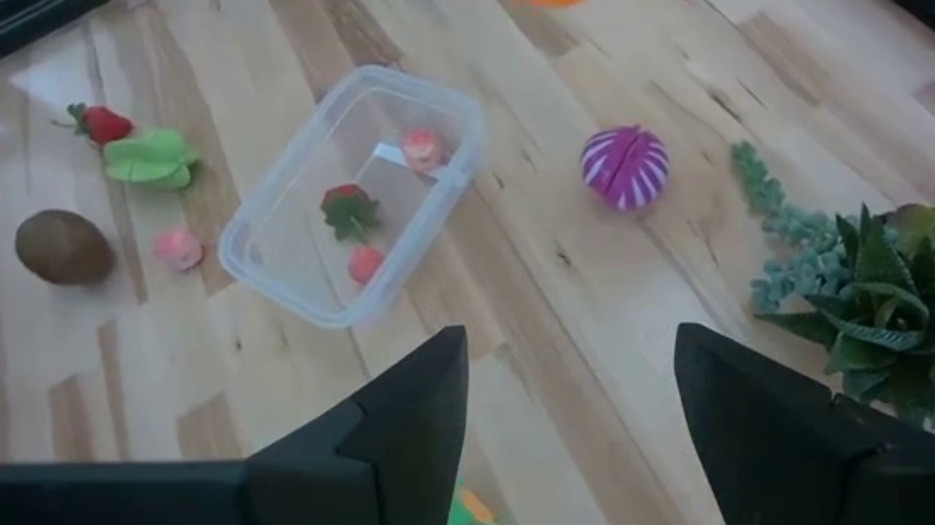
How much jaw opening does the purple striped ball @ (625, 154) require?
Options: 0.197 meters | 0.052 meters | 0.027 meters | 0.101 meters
0.052 meters
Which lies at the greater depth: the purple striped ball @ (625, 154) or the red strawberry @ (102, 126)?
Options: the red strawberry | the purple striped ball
the red strawberry
